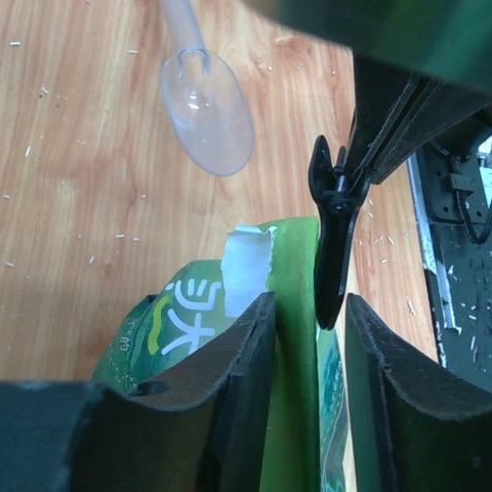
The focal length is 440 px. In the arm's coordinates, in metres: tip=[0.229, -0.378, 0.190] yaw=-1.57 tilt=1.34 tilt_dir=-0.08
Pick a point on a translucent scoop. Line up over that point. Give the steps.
Translucent scoop: at (204, 99)
Where the gripper would land: (309, 302)
Offset right in the image: about -0.043 m
Offset up in the image: about 0.233 m
Image right, in the arm's axes = (cos(yaw), sin(yaw)) = (cos(-1.57), sin(-1.57)) = (0.001, -1.000)
Image up, in the arm's axes = (-sin(yaw), cos(yaw)) = (1.000, 0.001)
Move = offset right * image right + offset up * image up = -0.043 * (0.001, -1.000) + 0.233 * (1.000, 0.001) = (0.233, 0.043) m
Target = tip + move = (0.229, -0.378) + (0.233, 0.043) = (0.462, -0.335) m
Length of the move = sqrt(0.233^2 + 0.043^2) = 0.237 m
Lined up before the move (within 0.02 m)? 0.237 >= 0.02, so no
